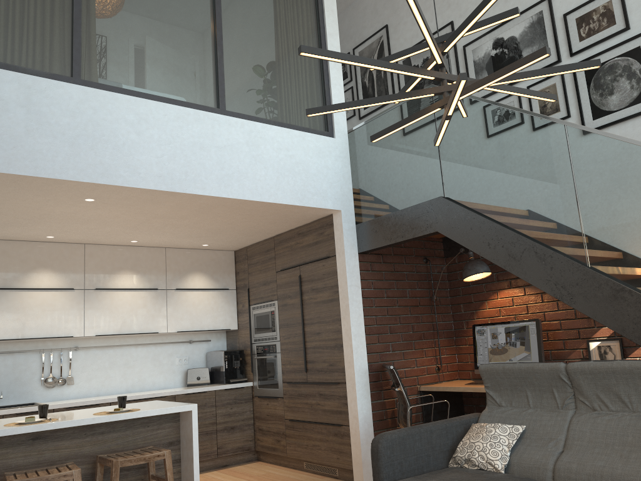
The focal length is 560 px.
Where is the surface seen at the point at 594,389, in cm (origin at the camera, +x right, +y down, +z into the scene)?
(158, 86, 320)

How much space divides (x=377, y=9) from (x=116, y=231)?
4199 millimetres

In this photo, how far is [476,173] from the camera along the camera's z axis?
13.6ft

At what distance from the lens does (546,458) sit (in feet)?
10.2

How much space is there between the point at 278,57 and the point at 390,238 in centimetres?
195

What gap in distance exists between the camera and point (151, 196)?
4.25m

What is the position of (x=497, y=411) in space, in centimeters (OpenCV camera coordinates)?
(117, 113, 367)

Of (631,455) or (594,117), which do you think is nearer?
(631,455)

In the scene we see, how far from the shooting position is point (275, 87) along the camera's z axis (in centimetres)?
499

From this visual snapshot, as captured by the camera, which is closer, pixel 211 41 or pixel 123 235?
pixel 211 41

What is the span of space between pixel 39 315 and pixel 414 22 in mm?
5088

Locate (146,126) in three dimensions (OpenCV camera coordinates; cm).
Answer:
(-129, -84, 413)

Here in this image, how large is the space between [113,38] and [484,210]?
3041 millimetres

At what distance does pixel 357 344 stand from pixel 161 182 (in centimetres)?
217

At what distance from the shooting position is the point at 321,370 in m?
5.22

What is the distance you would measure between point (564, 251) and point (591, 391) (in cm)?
88

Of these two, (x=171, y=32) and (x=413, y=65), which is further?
(x=413, y=65)

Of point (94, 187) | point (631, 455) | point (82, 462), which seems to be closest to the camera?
point (631, 455)

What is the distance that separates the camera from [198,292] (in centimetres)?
635

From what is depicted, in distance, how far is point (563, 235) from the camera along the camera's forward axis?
11.7 ft

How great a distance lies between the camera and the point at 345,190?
519cm

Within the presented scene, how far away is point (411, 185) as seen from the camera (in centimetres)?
469

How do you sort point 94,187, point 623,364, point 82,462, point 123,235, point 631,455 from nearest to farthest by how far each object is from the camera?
point 631,455, point 623,364, point 82,462, point 94,187, point 123,235
